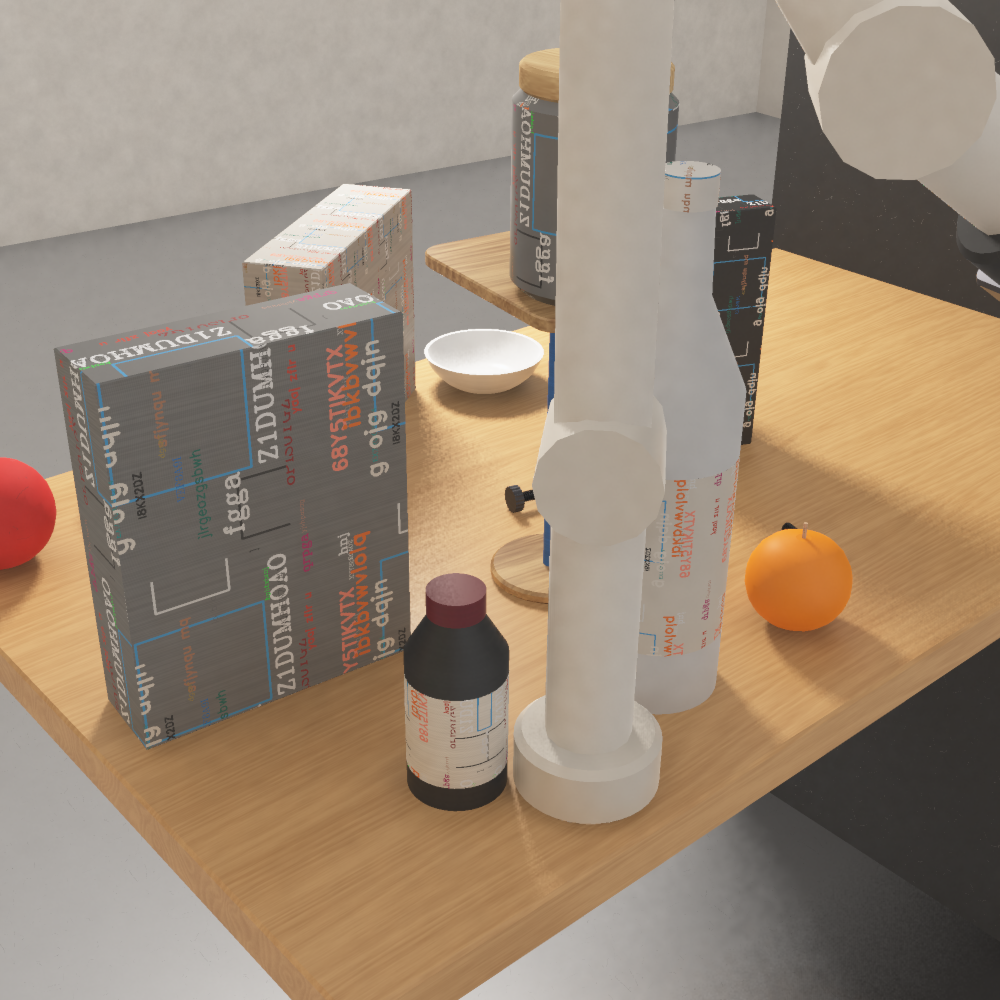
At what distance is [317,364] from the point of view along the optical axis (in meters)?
0.715

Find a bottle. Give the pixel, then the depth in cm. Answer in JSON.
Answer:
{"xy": [456, 698], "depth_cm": 67.6}

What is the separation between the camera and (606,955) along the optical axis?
1555 mm

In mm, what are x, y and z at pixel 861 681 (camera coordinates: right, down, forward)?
(213, 107, 813)

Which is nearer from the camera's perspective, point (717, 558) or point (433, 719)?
point (433, 719)

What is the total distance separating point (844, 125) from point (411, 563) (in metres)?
0.512

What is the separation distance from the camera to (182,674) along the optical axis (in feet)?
2.440

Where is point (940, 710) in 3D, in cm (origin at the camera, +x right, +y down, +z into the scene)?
(49.1, 23.4, 154.0)

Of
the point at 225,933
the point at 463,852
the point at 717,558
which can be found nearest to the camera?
the point at 463,852

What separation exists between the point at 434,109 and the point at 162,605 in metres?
3.831

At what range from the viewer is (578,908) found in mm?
680

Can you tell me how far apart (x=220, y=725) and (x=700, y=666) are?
10.65 inches

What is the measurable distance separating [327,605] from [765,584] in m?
0.263

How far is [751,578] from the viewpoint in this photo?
0.845 metres

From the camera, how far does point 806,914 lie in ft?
5.291

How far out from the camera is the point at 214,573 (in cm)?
73.0

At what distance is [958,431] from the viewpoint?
1112mm

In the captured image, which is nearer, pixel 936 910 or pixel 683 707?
pixel 683 707
